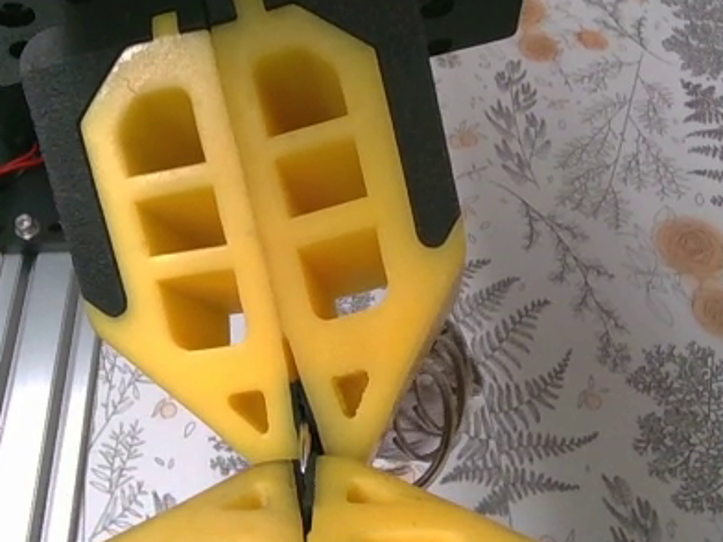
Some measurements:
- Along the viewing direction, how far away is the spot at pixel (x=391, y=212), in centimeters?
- In this image, the depth of the spot at pixel (x=391, y=212) is roughly 9.0 centimeters.
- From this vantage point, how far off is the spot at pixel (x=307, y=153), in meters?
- From the lens, the spot at pixel (x=307, y=153) is about 0.090 meters away.
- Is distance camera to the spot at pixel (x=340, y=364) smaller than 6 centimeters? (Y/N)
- N.
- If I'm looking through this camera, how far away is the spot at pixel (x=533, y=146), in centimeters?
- The spot at pixel (x=533, y=146) sits 44.9 centimeters from the camera.
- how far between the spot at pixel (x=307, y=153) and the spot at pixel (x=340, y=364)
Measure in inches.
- A straight line from the spot at pixel (x=307, y=153) to the spot at pixel (x=340, y=364) would be 1.1 inches long.
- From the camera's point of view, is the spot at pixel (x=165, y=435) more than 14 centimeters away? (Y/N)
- Y.
